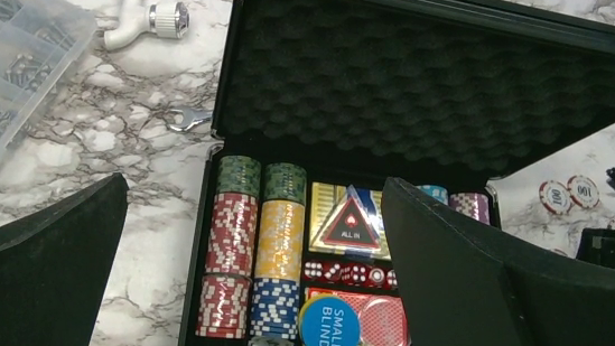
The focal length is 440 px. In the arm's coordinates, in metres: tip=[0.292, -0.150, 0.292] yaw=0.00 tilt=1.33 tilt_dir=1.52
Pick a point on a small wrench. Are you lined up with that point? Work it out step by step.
Small wrench: pixel (193, 117)
Going straight down, the gripper lands at: (204, 279)
Offset right in the picture: about -0.020 m
Offset up in the picture: about 0.163 m
Picture right, in the arm's axes = (cos(yaw), sin(yaw)) = (cos(0.00), sin(0.00)) = (1.000, 0.000)
Picture up, in the arm's axes = (-sin(yaw), cos(yaw)) = (0.000, 1.000)
Move = offset right * picture right + offset up * picture up = -0.020 * (1.000, 0.000) + 0.163 * (0.000, 1.000) = (-0.020, 0.163) m
New position = tip + move = (0.292, -0.150) + (-0.020, 0.163) = (0.272, 0.013) m
Length of the move = sqrt((-0.020)^2 + 0.163^2) = 0.164 m
Lined up (within 0.02 m)? 0.164 >= 0.02, so no
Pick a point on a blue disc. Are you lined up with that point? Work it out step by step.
Blue disc: pixel (329, 324)
Going straight down, the gripper lands at: (204, 279)
Offset right in the picture: about 0.105 m
Offset up in the picture: about -0.033 m
Picture right, in the arm's axes = (cos(yaw), sin(yaw)) = (cos(0.00), sin(0.00)) = (1.000, 0.000)
Picture up, in the arm's axes = (-sin(yaw), cos(yaw)) = (0.000, 1.000)
Move = offset right * picture right + offset up * picture up = 0.105 * (1.000, 0.000) + (-0.033) * (0.000, 1.000) = (0.105, -0.033) m
New position = tip + move = (0.292, -0.150) + (0.105, -0.033) = (0.397, -0.183) m
Length of the move = sqrt(0.105^2 + (-0.033)^2) = 0.110 m
Lined up (within 0.02 m)? 0.110 >= 0.02, so no
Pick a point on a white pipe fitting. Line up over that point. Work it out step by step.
White pipe fitting: pixel (162, 19)
Going straight down, the gripper lands at: (204, 279)
Offset right in the picture: about -0.059 m
Offset up in the picture: about 0.257 m
Picture right, in the arm's axes = (cos(yaw), sin(yaw)) = (cos(0.00), sin(0.00)) = (1.000, 0.000)
Picture up, in the arm's axes = (-sin(yaw), cos(yaw)) = (0.000, 1.000)
Move = offset right * picture right + offset up * picture up = -0.059 * (1.000, 0.000) + 0.257 * (0.000, 1.000) = (-0.059, 0.257) m
New position = tip + move = (0.292, -0.150) + (-0.059, 0.257) = (0.233, 0.107) m
Length of the move = sqrt((-0.059)^2 + 0.257^2) = 0.264 m
Lined up to begin with (within 0.02 m)? 0.264 >= 0.02, so no
